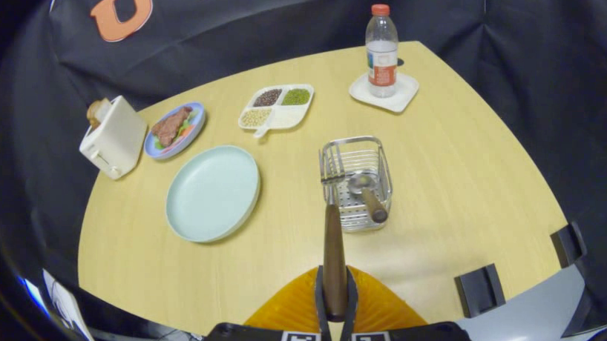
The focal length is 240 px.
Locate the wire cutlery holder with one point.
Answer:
(355, 184)

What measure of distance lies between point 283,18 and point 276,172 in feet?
2.185

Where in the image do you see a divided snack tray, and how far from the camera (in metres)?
[276,107], 0.528 metres

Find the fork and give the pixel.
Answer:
(332, 247)

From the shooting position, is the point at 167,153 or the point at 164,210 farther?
the point at 167,153

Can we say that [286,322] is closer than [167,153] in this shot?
Yes

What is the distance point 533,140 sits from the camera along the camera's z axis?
555 millimetres

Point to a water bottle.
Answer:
[382, 53]

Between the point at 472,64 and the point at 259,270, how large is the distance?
110.9cm

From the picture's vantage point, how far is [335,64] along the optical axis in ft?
2.072

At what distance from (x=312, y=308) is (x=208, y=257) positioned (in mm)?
318

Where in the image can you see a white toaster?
(112, 137)

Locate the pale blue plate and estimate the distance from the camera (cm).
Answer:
[214,193], 42.4 cm

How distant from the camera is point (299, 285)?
0.115 meters

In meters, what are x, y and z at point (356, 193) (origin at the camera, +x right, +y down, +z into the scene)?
(0.075, 0.037, 0.335)

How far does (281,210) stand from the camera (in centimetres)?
37.2

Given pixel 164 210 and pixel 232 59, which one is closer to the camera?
pixel 164 210

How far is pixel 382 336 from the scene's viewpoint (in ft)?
0.195

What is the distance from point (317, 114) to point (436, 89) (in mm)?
284

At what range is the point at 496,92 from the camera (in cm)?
67.7

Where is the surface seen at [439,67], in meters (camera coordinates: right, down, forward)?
(0.357, -0.325, 0.512)

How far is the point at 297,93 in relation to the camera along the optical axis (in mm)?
548

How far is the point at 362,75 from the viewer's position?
53.2 centimetres
